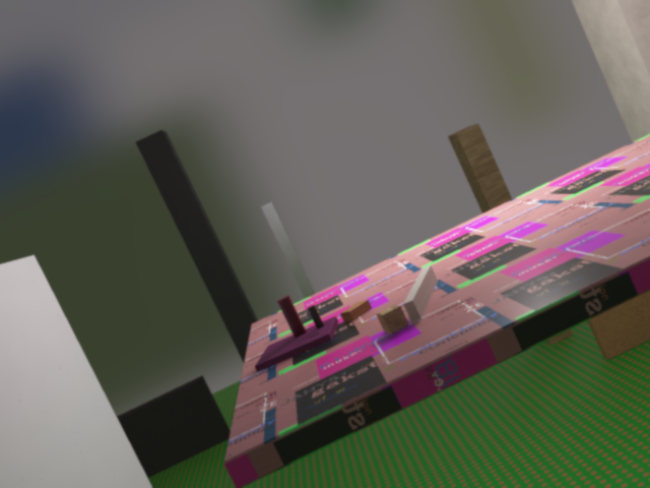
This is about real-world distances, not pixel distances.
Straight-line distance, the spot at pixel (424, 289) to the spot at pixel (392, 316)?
About 9 centimetres

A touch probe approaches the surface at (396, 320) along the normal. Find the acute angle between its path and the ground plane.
About 0 deg

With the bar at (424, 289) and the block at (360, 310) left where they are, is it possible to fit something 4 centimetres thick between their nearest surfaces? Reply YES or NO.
YES

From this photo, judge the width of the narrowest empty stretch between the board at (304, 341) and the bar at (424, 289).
About 13 centimetres

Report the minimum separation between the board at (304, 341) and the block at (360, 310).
About 1 centimetre

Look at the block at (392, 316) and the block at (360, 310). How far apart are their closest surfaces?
About 15 centimetres

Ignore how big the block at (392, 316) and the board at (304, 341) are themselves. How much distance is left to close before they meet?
About 11 centimetres

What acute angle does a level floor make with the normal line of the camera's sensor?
About 5 deg

